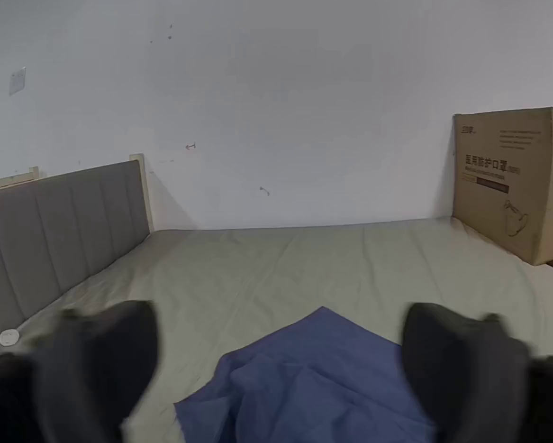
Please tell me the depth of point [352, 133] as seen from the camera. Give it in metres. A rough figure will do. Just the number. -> 1.09
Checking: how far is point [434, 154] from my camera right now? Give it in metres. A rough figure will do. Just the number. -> 1.09
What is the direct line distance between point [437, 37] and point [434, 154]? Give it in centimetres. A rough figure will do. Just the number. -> 56
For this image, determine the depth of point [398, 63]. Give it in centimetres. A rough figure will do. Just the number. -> 97
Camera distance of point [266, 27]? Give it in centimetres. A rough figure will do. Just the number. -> 97
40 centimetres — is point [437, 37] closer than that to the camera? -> No.
